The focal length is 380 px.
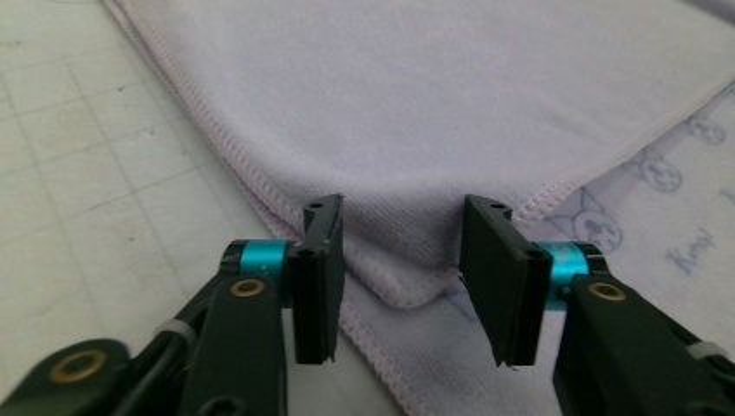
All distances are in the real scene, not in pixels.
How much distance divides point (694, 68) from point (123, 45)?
301 mm

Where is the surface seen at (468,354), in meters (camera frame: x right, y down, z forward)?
(0.029, 0.042, 0.106)

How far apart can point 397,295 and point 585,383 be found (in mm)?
48

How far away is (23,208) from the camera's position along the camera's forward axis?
0.352 ft

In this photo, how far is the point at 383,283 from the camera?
0.09 m

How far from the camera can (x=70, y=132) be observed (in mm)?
124

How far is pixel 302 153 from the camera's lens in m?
0.12

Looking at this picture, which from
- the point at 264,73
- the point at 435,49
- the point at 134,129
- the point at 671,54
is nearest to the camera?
the point at 134,129

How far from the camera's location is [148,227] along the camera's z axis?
111 millimetres

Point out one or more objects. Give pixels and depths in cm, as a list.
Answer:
- towel (451, 111): 16.2 cm
- gridded mat (78, 174): 11.6 cm

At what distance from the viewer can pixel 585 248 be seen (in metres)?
0.08

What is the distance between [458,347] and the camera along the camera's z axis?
0.350 ft

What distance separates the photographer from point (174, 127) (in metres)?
0.13

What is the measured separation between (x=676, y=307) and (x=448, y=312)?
0.300 ft

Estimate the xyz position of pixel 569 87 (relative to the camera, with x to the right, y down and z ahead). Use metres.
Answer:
(0.100, -0.060, 0.186)

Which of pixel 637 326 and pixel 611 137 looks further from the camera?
pixel 611 137

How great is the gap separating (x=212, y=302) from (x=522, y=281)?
0.06 metres

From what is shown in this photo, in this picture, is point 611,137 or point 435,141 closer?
point 435,141
